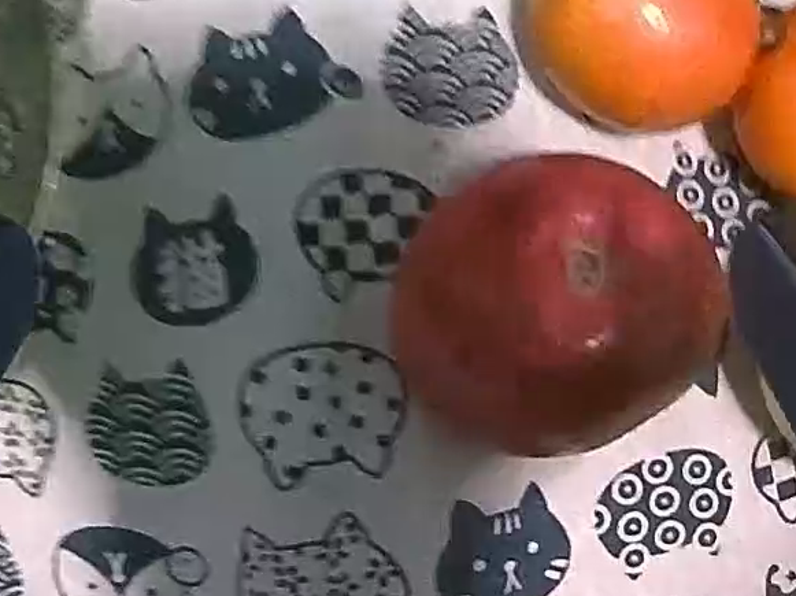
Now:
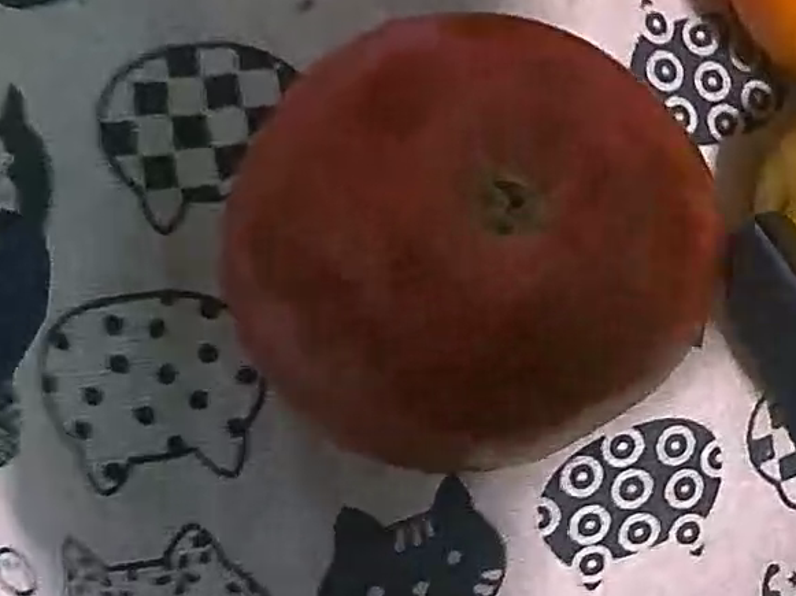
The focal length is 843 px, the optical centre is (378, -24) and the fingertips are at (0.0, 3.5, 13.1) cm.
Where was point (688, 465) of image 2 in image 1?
[707, 484]
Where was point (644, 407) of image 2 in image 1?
[674, 438]
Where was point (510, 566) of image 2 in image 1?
[573, 557]
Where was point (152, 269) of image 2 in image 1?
[329, 326]
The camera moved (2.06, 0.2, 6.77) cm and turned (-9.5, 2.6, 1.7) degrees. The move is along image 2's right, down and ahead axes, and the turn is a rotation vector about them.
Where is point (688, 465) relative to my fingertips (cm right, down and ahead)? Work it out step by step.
Match in image 1: (707, 484)
Lens distortion: too large to triangulate
Depth by eye ≈ 14.7 cm
Right of the camera ≈ 6.5 cm
Down from the camera ≈ 10.3 cm
Offset = (right, down, depth) - fingertips = (6.5, 10.3, 14.7) - (0.0, 3.5, 13.1) = (6.5, 6.8, 1.6) cm
Between the fingers? no
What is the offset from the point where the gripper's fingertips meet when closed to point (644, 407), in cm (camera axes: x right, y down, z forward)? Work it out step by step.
Match in image 1: (674, 438)
Lens distortion: too large to triangulate
Depth by eye ≈ 15.1 cm
Right of the camera ≈ 5.5 cm
Down from the camera ≈ 8.9 cm
Offset = (right, down, depth) - fingertips = (5.5, 8.9, 15.1) - (0.0, 3.5, 13.1) = (5.5, 5.4, 2.0) cm
Between the fingers? no
